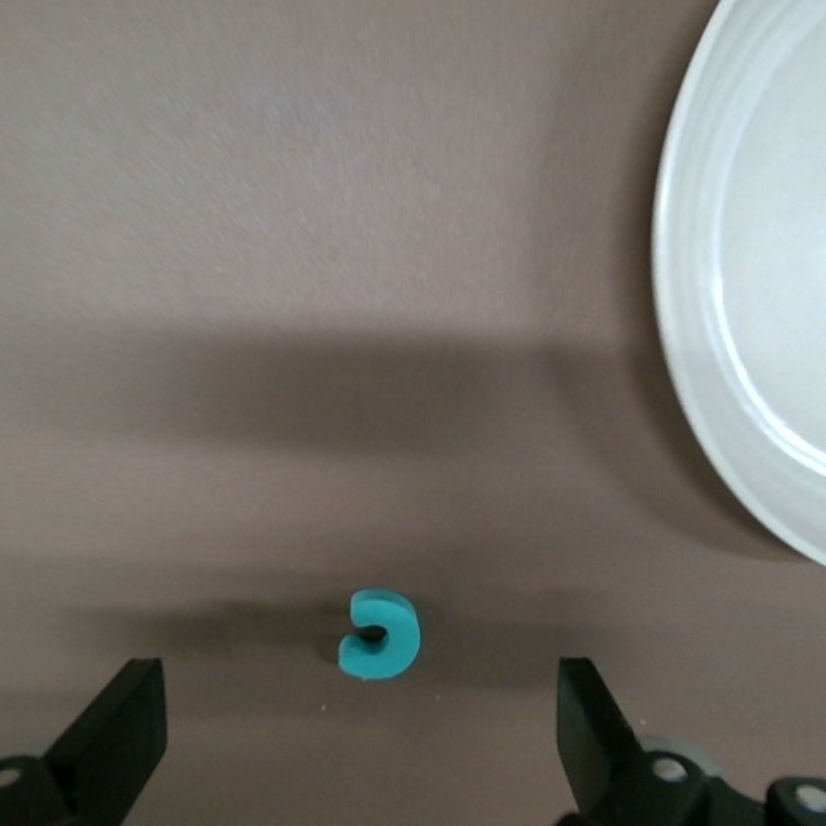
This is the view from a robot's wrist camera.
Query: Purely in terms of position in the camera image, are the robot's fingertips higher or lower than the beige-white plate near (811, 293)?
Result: lower
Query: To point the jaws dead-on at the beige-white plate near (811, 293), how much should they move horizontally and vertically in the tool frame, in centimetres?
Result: 12.7 right, then 9.6 up
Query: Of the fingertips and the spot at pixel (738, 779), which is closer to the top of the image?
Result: the fingertips
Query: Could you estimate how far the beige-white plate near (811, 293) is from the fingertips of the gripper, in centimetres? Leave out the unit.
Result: 16.3
